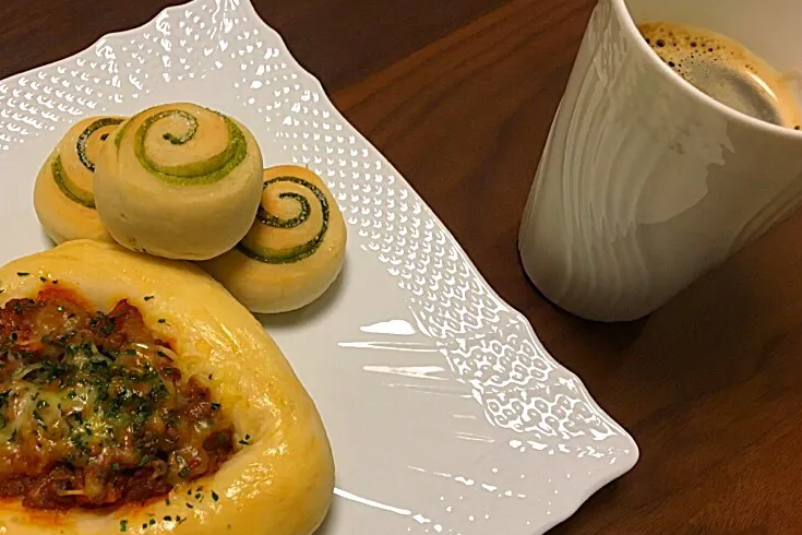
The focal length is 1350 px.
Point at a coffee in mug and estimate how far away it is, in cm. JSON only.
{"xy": [728, 72], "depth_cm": 40.5}
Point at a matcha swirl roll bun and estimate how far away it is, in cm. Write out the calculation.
Pixel: (179, 183)
Opposite edges: (98, 207), (260, 157)
Span in the image = sqrt((260 - 98)^2 + (207 - 157)^2) = 170 px
Real span: about 4.8 cm
Distance = focal length * real span / span in the image = 1350 * 4.8 / 170 = 38.1 cm
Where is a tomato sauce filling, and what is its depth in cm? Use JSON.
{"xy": [68, 406], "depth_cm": 36.7}
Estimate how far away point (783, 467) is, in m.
0.415
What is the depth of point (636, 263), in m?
0.403
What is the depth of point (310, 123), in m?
0.457
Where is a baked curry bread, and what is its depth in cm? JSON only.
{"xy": [71, 411], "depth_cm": 36.7}
